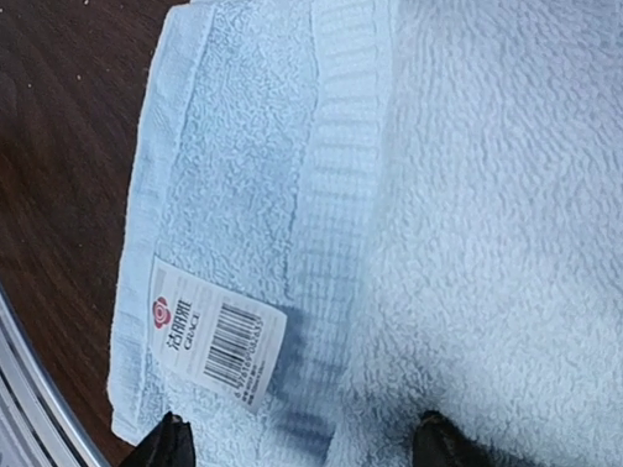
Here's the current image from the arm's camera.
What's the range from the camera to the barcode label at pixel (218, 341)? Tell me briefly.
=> Measured from the camera, the barcode label at pixel (218, 341) is 116mm away.
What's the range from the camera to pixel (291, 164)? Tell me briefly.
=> Measured from the camera, pixel (291, 164) is 112mm away.
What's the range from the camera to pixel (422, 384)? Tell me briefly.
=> Measured from the camera, pixel (422, 384) is 86mm away.
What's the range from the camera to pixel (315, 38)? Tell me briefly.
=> Measured from the camera, pixel (315, 38) is 110mm away.
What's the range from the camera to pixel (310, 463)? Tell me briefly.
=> Measured from the camera, pixel (310, 463) is 112mm away.
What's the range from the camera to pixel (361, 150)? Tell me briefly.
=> Measured from the camera, pixel (361, 150) is 101mm away.
